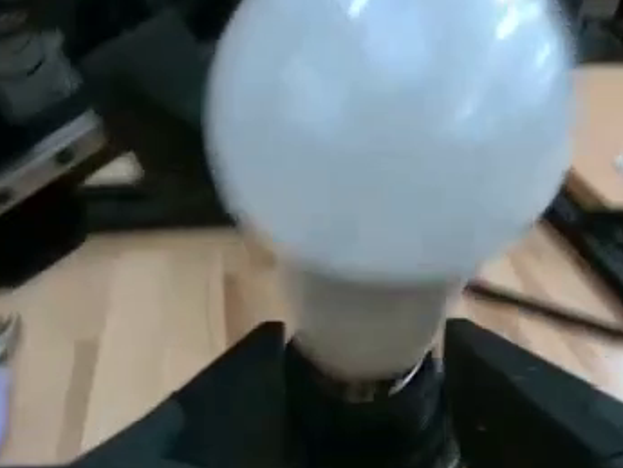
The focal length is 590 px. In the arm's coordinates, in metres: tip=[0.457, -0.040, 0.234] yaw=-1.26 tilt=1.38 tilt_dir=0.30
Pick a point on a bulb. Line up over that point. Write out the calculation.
Bulb: pixel (389, 89)
Where the gripper would land: (383, 345)
Offset right in the picture ~ -0.006 m
Offset up in the picture ~ -0.012 m (measured parallel to the ground, though from here the point appears above the landing spot)
Picture right, in the arm's axes = (cos(yaw), sin(yaw)) = (cos(-1.26), sin(-1.26)) = (0.306, -0.952)
Picture up, in the arm's axes = (-sin(yaw), cos(yaw)) = (0.952, 0.306)
Move = offset right * picture right + offset up * picture up = -0.006 * (0.306, -0.952) + (-0.012) * (0.952, 0.306) = (-0.013, 0.002) m
New position = tip + move = (0.457, -0.040) + (-0.013, 0.002) = (0.444, -0.038) m
Distance to move = sqrt((-0.013)**2 + 0.002**2) = 0.013 m
Lined up before the move (within 0.02 m)? 0.013 < 0.02, so yes
